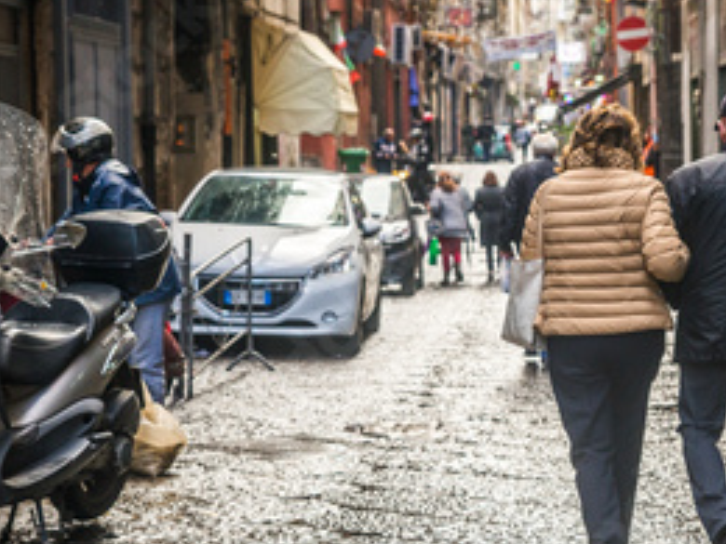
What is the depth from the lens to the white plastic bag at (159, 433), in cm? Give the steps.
Edge pixels: (149, 399), (149, 477)
Real span across the view ≈ 37.6 cm
Apparent span = 477 − 399 = 78 px
Focal length ≈ 1640 px
Distance = focal length × real span ÷ apparent span = 1640 × 37.6 ÷ 78 = 790.6 cm
